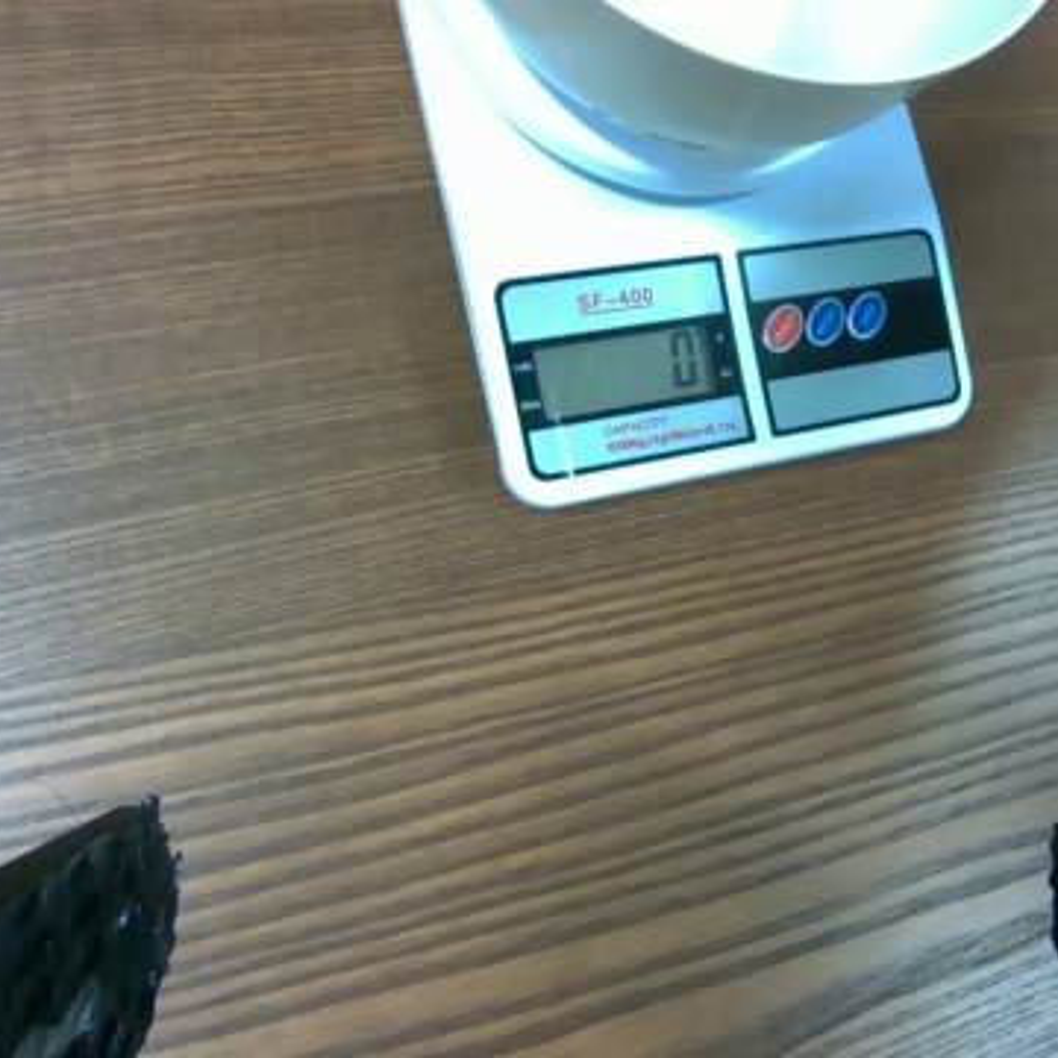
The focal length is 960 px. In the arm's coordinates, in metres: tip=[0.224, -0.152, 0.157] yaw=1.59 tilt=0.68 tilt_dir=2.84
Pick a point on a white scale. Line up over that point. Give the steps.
White scale: pixel (715, 318)
Going straight down, the gripper lands at: (476, 768)
Offset right in the picture ~ 0.062 m
Offset up in the picture ~ 0.127 m
Picture right, in the arm's axes = (cos(yaw), sin(yaw)) = (cos(1.59), sin(1.59)) = (-0.019, 1.000)
Picture up, in the arm's axes = (-sin(yaw), cos(yaw)) = (-1.000, -0.019)
Move = offset right * picture right + offset up * picture up = 0.062 * (-0.019, 1.000) + 0.127 * (-1.000, -0.019) = (-0.128, 0.060) m
New position = tip + move = (0.224, -0.152) + (-0.128, 0.060) = (0.096, -0.092) m
Length of the move = sqrt((-0.128)**2 + 0.060**2) = 0.141 m
Lined up before the move (within 0.02 m)? 0.141 >= 0.02, so no
